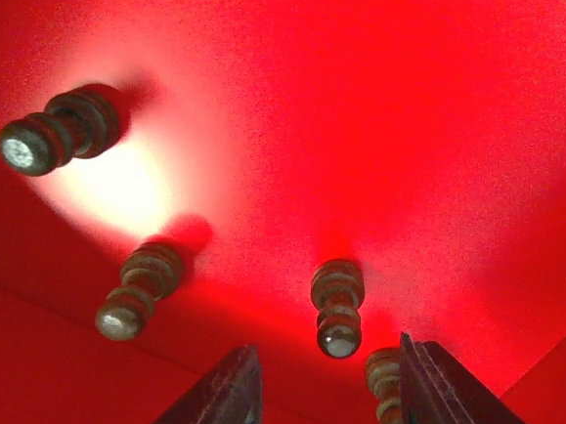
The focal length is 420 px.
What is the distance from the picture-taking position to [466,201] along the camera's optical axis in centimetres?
11.0

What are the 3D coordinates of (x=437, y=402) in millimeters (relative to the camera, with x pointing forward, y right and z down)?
(67, 26, 32)

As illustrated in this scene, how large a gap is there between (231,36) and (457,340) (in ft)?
0.364

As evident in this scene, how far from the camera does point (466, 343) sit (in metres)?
0.130

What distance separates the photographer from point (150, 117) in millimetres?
108

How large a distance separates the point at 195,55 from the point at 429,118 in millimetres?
58

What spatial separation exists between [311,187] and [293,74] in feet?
0.095

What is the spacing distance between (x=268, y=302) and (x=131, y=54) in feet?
0.248

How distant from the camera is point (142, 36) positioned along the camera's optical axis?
0.329 ft

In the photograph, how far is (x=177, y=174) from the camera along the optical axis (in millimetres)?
114

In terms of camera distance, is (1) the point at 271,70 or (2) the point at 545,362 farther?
(2) the point at 545,362

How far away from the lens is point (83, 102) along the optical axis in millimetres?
101

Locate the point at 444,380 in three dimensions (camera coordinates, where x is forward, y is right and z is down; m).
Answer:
(0.070, 0.028, 0.029)

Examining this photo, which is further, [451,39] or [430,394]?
[451,39]

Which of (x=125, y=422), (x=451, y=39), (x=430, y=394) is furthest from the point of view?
(x=125, y=422)

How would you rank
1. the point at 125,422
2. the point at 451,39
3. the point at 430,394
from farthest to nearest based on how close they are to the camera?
the point at 125,422 > the point at 451,39 > the point at 430,394

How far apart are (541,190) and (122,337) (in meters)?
0.113

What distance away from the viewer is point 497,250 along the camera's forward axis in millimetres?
115

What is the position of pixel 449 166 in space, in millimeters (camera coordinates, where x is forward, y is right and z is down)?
(107, 44, -12)

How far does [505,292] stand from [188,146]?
101 millimetres

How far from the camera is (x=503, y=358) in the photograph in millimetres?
131

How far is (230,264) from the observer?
0.407 ft
